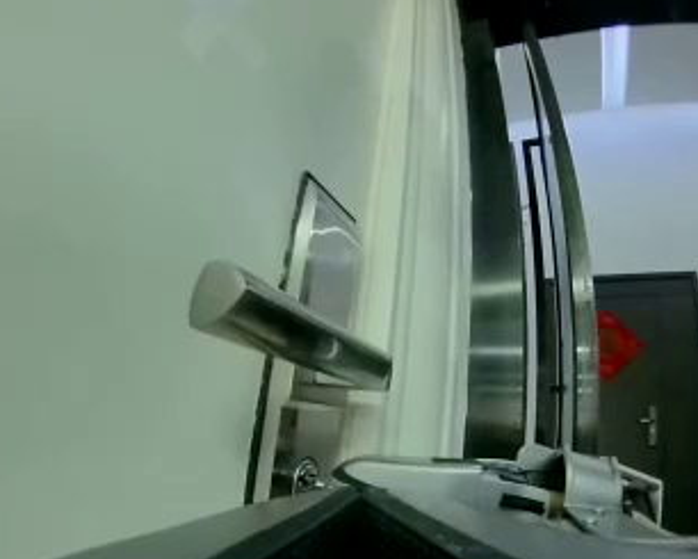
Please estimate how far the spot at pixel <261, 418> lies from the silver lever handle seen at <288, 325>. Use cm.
9.6 centimeters
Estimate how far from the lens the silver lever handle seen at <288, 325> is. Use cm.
10.9 centimeters
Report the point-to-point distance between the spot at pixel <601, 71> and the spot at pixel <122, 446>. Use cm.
433.1 centimeters
